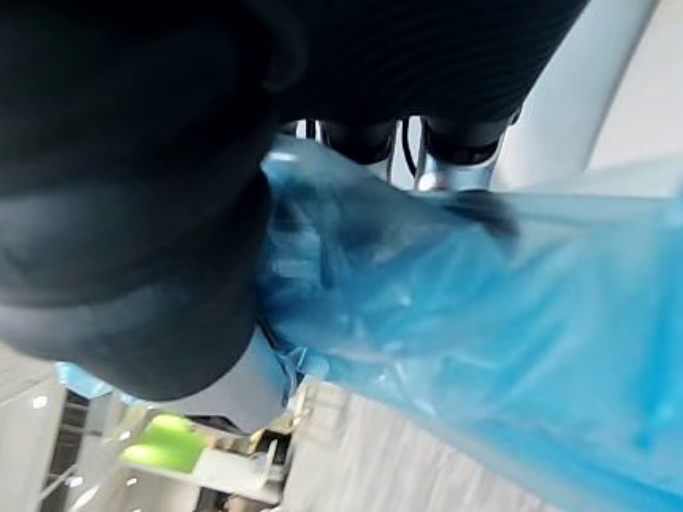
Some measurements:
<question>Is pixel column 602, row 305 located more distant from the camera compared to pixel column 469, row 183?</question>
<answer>Nope</answer>
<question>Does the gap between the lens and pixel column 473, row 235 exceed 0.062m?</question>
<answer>Yep</answer>
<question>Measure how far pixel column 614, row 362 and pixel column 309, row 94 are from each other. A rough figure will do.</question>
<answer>0.06m</answer>
